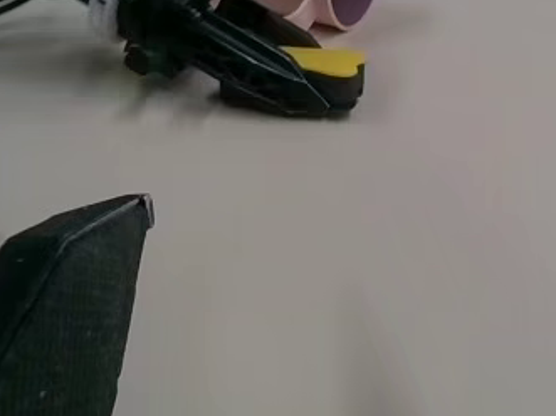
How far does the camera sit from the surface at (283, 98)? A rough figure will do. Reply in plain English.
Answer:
The surface at (283, 98) sits about 313mm away.
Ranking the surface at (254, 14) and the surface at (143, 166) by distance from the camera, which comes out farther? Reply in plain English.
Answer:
I'd go with the surface at (254, 14).
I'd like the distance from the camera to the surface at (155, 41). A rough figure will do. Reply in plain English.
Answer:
Depth: 315mm.
